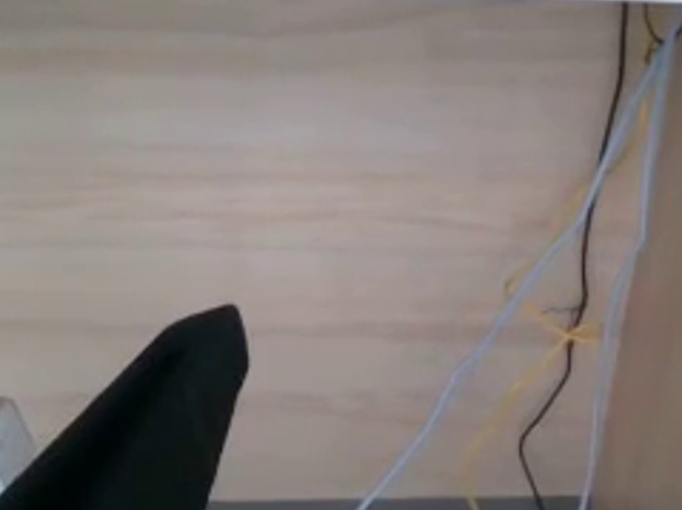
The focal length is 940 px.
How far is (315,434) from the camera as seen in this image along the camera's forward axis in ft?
4.12

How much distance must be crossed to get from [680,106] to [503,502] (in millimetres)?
680

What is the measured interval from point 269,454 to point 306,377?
0.16m

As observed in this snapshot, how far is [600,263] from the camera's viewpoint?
100.7 centimetres

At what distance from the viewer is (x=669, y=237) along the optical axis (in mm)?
859

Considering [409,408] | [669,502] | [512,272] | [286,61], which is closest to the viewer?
[669,502]

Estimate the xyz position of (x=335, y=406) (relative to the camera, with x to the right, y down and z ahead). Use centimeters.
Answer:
(-0.4, 19.4, 121.9)

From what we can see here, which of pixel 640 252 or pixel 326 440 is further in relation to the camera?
pixel 326 440

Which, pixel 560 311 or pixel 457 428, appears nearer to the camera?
pixel 560 311

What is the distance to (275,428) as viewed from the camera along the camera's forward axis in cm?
125.4

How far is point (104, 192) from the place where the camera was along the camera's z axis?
1050 millimetres

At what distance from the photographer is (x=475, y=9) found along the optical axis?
2.854 ft

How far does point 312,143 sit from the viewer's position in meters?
0.98

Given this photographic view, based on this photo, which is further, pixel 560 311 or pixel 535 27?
pixel 560 311

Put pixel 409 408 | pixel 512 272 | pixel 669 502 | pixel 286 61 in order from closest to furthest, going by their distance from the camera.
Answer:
pixel 669 502, pixel 286 61, pixel 512 272, pixel 409 408

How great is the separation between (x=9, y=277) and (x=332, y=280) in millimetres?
351

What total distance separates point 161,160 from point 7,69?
0.15 meters

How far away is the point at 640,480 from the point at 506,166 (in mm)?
358

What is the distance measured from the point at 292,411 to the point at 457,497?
272mm

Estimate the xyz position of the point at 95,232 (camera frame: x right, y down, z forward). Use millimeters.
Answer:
(-249, -19, 1084)

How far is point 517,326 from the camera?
1090 millimetres

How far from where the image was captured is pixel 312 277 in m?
1.09

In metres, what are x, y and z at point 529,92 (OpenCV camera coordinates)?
(0.181, -0.154, 0.912)
